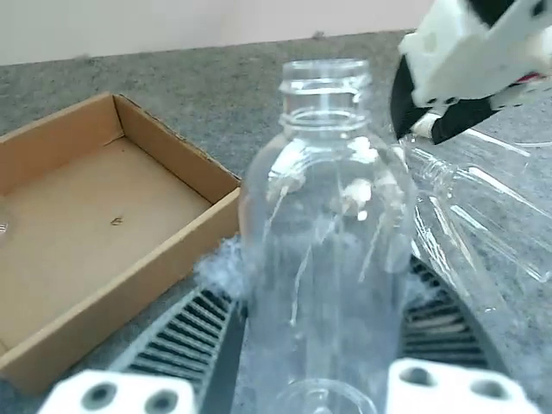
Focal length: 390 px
- Is the point at (x=101, y=113) more in the foreground than the point at (x=117, y=285)? Reply YES or NO.
- NO.
- how far away is the point at (x=385, y=21) from the camera in this shot
- 48.4cm.
- Looking at this photo, what's the depth of the point at (x=25, y=248)?
- 25.3cm.
- Estimate the distance from the camera to the point at (x=17, y=125).
- 33.6cm.
- Guess how far the point at (x=45, y=243) is from the lens.
- 25.6cm.
- what depth is the point at (x=81, y=28) at
- 39.3cm.
